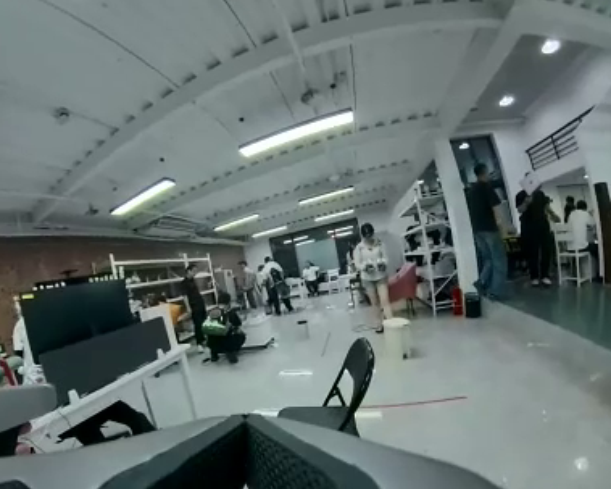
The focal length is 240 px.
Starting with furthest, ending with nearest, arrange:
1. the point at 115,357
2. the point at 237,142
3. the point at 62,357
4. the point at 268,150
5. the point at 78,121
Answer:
1. the point at 268,150
2. the point at 237,142
3. the point at 78,121
4. the point at 115,357
5. the point at 62,357

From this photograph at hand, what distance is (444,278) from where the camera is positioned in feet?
13.05

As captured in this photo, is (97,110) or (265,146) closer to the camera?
(97,110)

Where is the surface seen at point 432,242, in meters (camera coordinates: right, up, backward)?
(2.110, 0.077, -4.023)

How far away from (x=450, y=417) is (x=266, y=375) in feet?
6.08

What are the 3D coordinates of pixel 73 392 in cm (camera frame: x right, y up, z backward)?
(-99.6, -61.9, -62.5)

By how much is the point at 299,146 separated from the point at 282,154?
269 mm

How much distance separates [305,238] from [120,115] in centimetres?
447.1

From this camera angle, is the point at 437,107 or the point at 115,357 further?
the point at 437,107

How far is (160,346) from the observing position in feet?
3.97

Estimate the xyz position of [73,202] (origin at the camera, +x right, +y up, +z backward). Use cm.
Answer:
(-331.8, 80.2, -262.7)

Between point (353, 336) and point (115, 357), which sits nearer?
point (115, 357)

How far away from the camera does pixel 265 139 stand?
237.9 cm

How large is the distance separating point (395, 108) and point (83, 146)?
12.027 feet

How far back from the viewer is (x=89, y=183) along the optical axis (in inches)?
97.61

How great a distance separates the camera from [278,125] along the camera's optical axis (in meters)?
2.91

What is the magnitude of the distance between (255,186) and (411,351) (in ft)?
12.68

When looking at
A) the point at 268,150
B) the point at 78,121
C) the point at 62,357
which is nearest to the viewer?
the point at 62,357

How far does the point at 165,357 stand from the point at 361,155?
14.616 ft

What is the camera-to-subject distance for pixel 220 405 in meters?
1.83

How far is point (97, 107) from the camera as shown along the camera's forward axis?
1.56 meters

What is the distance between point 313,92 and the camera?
1962 millimetres

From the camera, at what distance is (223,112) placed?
2360mm
